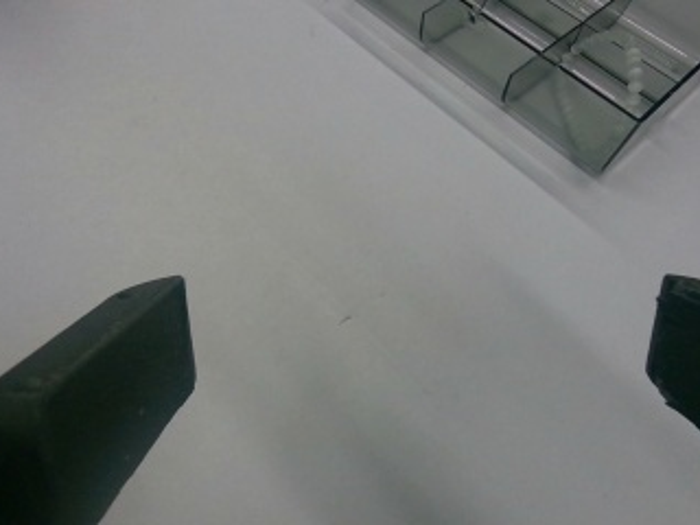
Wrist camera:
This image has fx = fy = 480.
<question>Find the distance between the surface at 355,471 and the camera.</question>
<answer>16.9 cm</answer>
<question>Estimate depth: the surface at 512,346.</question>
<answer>18.9 cm</answer>
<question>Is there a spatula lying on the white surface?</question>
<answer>No, there isn't one.</answer>
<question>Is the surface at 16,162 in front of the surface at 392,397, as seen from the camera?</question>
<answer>no</answer>
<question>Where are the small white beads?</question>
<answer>The white beads are in a compartment of the clear plastic organizer.</answer>
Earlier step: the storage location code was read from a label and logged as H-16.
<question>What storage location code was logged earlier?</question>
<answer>H-16</answer>
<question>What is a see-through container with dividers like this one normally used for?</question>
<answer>It is normally used for storing and sorting small items.</answer>
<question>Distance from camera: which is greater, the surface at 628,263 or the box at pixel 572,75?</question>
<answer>the box at pixel 572,75</answer>
